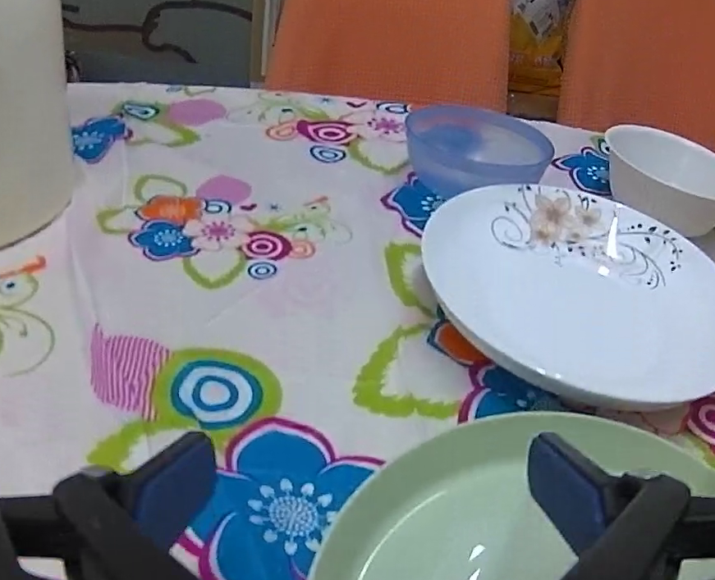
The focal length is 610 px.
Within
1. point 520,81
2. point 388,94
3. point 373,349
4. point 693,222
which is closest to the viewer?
point 373,349

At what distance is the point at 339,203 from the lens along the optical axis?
387 mm

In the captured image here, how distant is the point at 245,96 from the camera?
52.7 centimetres

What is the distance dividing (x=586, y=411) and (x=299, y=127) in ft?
1.047

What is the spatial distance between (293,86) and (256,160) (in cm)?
55.3

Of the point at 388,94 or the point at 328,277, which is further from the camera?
the point at 388,94

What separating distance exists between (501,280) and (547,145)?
0.121 meters

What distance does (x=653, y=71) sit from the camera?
91.8 cm

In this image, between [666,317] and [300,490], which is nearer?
[300,490]

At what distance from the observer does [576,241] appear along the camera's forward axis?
0.364 m

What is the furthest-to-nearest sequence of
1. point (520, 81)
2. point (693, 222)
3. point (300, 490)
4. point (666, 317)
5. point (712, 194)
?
1. point (520, 81)
2. point (712, 194)
3. point (693, 222)
4. point (666, 317)
5. point (300, 490)

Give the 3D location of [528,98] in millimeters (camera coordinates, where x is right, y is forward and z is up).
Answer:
(376, 1277, 426)

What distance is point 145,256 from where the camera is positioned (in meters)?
0.326

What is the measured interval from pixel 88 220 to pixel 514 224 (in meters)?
0.259

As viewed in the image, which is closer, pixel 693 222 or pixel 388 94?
pixel 693 222

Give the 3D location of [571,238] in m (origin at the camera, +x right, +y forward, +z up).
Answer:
(0.134, 0.366, 0.033)

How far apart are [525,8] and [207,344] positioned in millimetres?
1199

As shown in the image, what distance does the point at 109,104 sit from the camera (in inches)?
19.39

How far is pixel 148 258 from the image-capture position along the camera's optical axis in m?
0.324

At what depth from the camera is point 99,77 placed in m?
1.492

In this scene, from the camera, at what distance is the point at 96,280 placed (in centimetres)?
30.4

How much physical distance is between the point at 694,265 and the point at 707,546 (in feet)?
0.946

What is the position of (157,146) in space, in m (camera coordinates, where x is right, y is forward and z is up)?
(-0.150, 0.432, 0.107)
